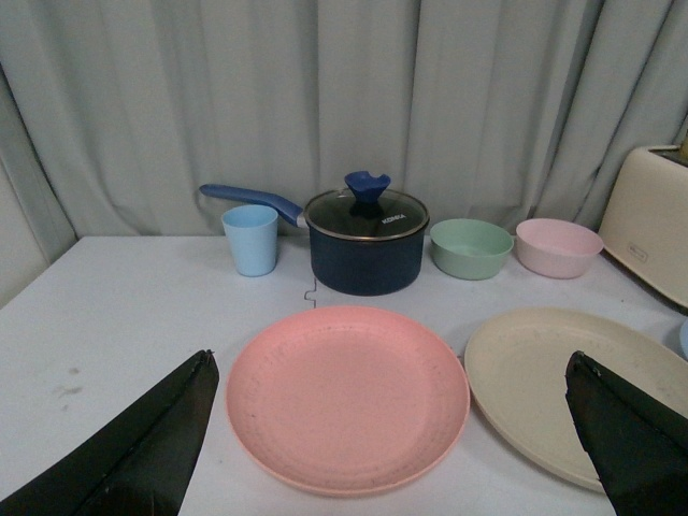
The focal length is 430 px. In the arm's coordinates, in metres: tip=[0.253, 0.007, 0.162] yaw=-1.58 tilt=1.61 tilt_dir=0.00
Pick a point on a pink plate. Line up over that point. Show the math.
Pink plate: at (346, 397)
Where the gripper would land: below the image
Error right in the image ~ -0.001 m
Error up in the image ~ 0.233 m
Image right, in the arm's axes = (cos(yaw), sin(yaw)) = (cos(-1.58), sin(-1.58)) = (-0.009, -1.000)
Image up, in the arm's axes = (-sin(yaw), cos(yaw)) = (1.000, -0.009)
Move = error right * image right + error up * image up = -0.001 * (-0.009, -1.000) + 0.233 * (1.000, -0.009) = (0.233, -0.001) m
Target = tip + move = (0.253, 0.007) + (0.233, -0.001) = (0.486, 0.006) m
Length of the move = sqrt(0.233**2 + (-0.001)**2) = 0.233 m
Already lined up (within 0.02 m)? 0.233 >= 0.02, so no
